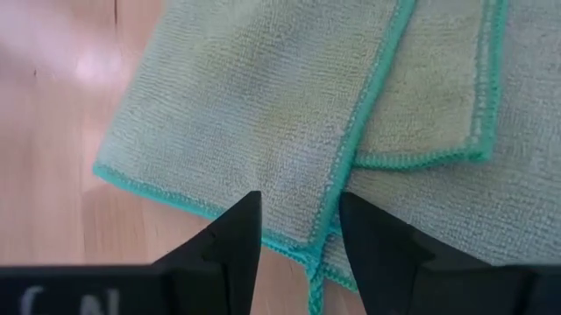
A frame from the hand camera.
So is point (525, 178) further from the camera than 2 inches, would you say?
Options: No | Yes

Yes

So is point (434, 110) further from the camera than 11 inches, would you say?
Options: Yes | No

No

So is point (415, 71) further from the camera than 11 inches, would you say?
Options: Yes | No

No

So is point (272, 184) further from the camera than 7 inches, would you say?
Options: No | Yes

No

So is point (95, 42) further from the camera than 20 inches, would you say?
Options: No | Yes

No

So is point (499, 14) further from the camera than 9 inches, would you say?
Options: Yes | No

No

